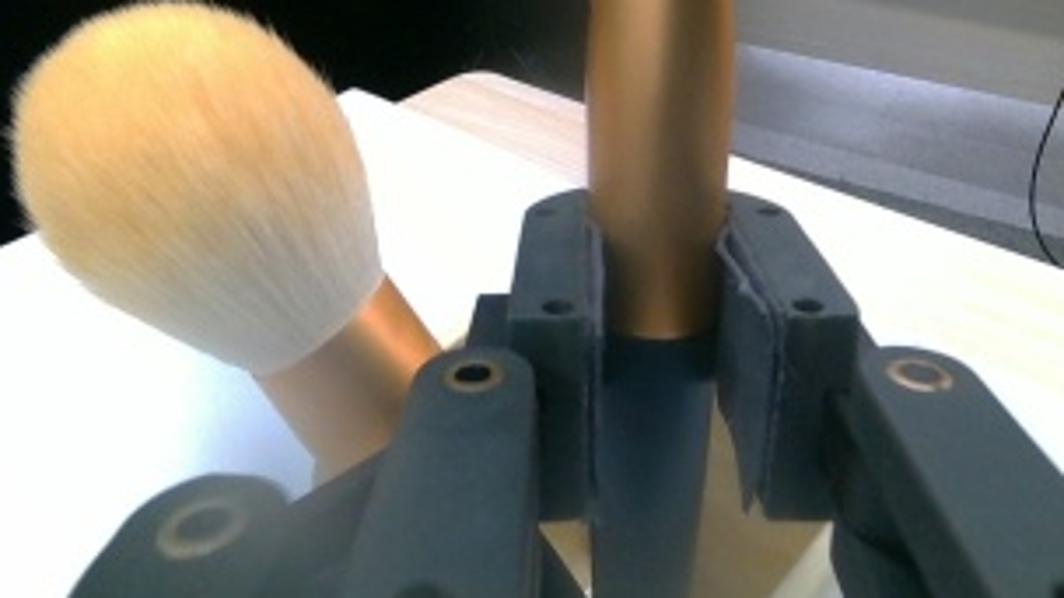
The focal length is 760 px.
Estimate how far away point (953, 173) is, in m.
1.40
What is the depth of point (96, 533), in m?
0.24
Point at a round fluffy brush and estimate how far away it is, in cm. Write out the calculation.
Pixel: (201, 183)
Edge pixels: (143, 319), (341, 121)
Apparent span = √((341 − 143)² + (319 − 121)²) = 280 px
Physical span ≈ 3.7 cm
Distance from the camera = focal length × physical span ÷ apparent span = 760 × 3.7 ÷ 280 = 10.0 cm
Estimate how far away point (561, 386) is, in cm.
6.9
